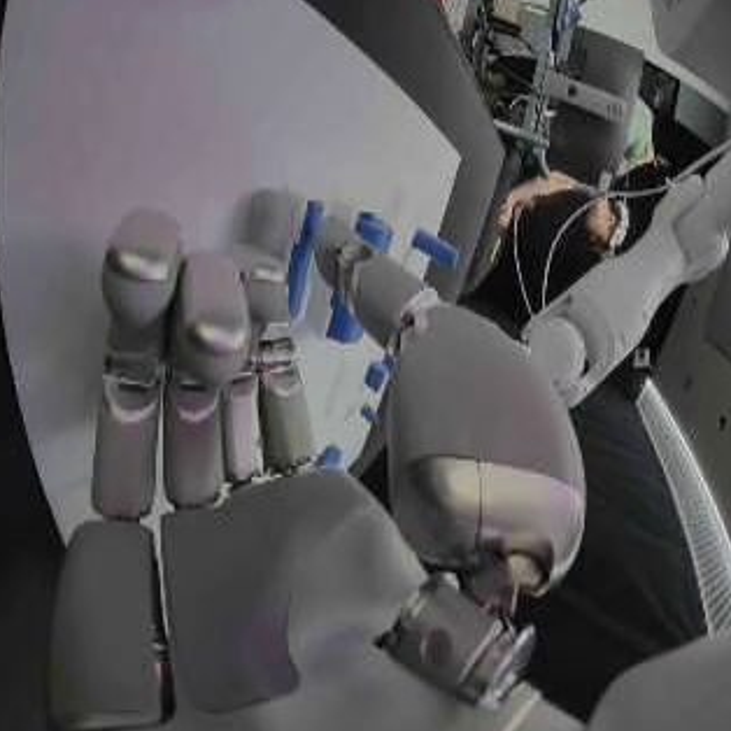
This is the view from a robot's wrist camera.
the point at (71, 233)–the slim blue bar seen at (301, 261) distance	9.7 cm
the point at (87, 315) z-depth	7.5 cm
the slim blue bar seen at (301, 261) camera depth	14.0 cm
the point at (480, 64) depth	103.2 cm
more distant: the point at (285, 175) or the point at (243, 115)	the point at (285, 175)
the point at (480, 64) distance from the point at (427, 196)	124.8 cm
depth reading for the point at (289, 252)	14.8 cm
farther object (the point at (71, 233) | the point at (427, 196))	the point at (427, 196)
